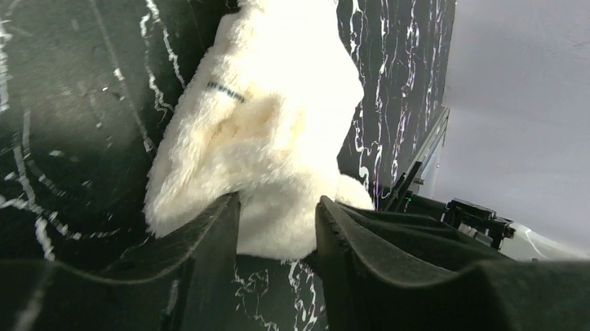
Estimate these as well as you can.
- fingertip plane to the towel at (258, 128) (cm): 1.6
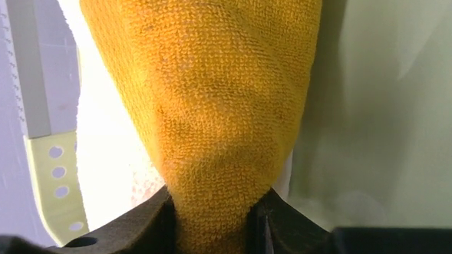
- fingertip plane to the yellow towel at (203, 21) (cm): 0.5
